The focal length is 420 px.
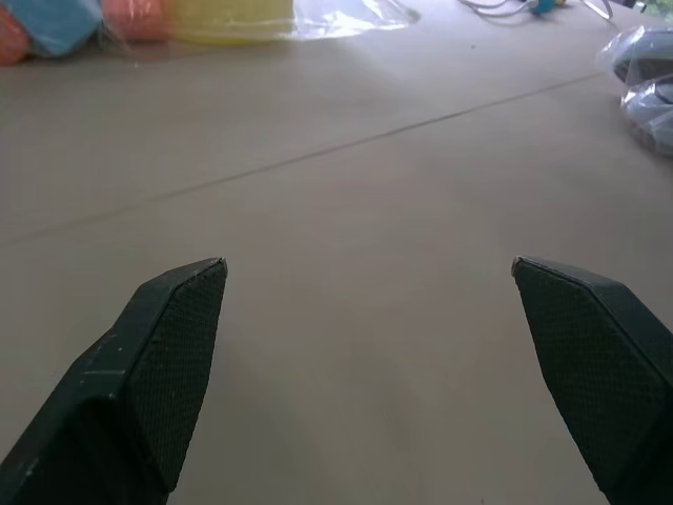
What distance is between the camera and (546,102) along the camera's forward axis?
42.0 cm

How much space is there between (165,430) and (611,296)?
0.078 m

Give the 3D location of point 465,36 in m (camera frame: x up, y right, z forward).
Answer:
(0.287, 0.169, 0.540)

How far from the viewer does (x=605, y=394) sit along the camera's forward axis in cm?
6.7

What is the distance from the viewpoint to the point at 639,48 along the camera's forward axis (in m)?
0.411

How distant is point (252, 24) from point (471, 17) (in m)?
0.355

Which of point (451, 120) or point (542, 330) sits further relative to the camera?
point (451, 120)

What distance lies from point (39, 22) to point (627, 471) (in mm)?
461

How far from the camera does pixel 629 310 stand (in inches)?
2.67

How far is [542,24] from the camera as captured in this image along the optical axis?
0.609 meters

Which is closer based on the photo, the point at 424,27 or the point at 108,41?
the point at 108,41

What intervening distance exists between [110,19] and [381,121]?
26.3cm

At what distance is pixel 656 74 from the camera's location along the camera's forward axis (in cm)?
39.7

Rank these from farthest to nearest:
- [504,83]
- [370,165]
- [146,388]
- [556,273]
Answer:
[504,83] > [370,165] > [556,273] > [146,388]

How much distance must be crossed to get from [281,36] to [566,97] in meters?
0.307

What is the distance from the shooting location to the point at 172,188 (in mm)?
266

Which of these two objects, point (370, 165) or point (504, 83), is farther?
point (504, 83)

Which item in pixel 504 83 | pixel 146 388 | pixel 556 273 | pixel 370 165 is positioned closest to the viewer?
pixel 146 388

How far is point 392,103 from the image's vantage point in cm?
38.2

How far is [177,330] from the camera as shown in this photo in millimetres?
70

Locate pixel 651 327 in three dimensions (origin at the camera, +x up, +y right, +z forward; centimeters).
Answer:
(-1.2, 4.9, 6.4)

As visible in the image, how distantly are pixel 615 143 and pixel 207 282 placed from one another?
412 mm

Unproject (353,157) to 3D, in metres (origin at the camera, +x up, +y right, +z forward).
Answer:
(0.073, 0.013, 0.310)
